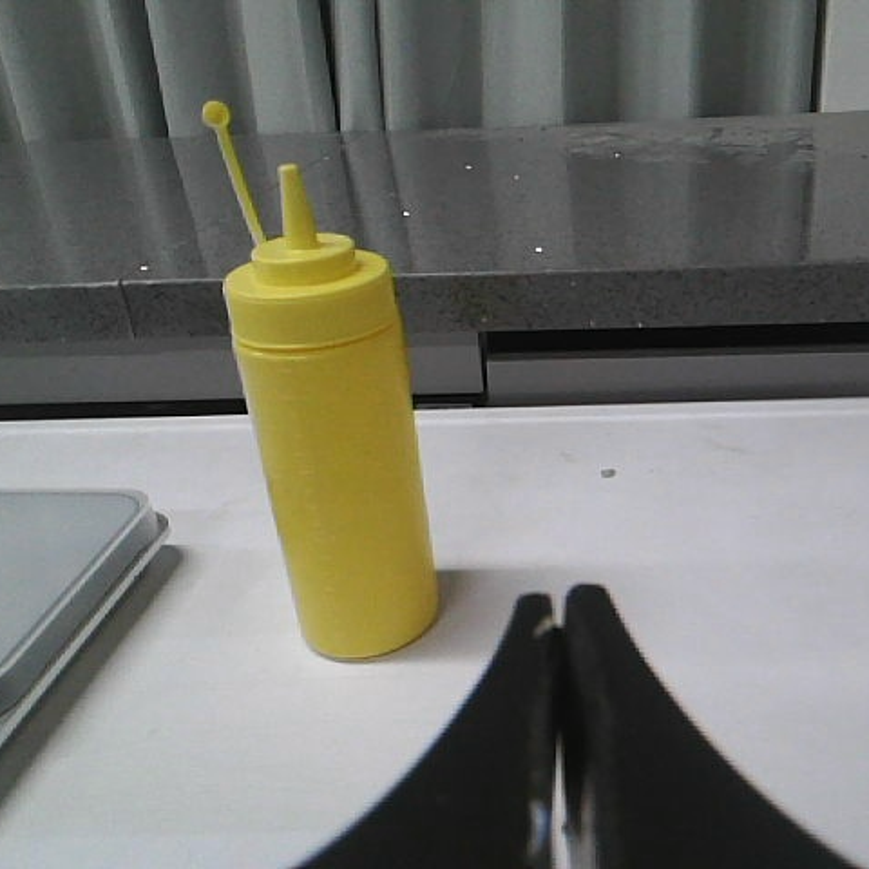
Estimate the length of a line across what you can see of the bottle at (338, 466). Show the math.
Physical size ≈ 20.0 cm
Opposite edges: (289, 166), (370, 655)
Apparent size = √((370 − 289)² + (655 − 166)²) = 496 px
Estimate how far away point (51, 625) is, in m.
0.36
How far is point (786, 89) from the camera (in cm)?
108.9
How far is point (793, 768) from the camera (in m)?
0.32
